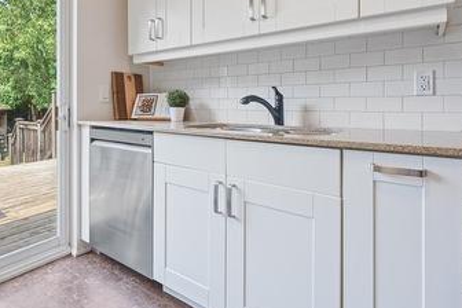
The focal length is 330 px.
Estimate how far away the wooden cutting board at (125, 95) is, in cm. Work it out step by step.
Opposite edges: (124, 71), (124, 119)
Real size ~ 37.1 cm
Size in the image = 119 - 71 = 48 px
Depth = focal length * real size / size in the image = 330 * 37.1 / 48 = 255.1 cm
